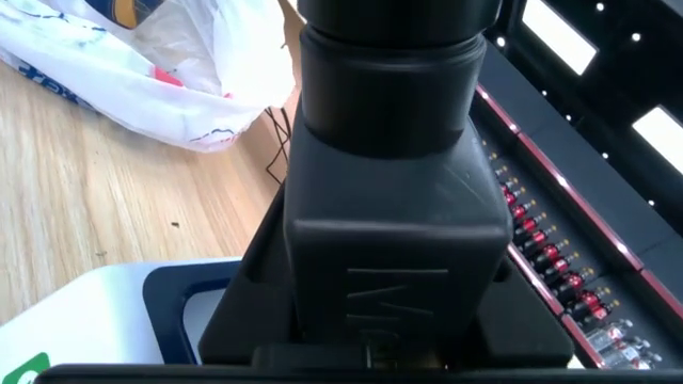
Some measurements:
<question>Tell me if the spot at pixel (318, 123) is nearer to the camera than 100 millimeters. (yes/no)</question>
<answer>Yes.</answer>
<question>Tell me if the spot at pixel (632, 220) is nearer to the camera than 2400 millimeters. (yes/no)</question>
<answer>Yes.</answer>
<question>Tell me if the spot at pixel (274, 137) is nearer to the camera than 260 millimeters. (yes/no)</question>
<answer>No.</answer>
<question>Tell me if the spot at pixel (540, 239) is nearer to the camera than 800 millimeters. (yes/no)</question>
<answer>No.</answer>
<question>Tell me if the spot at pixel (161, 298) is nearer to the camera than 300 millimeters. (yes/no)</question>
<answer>Yes.</answer>
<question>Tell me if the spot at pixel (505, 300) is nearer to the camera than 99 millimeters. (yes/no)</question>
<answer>Yes.</answer>
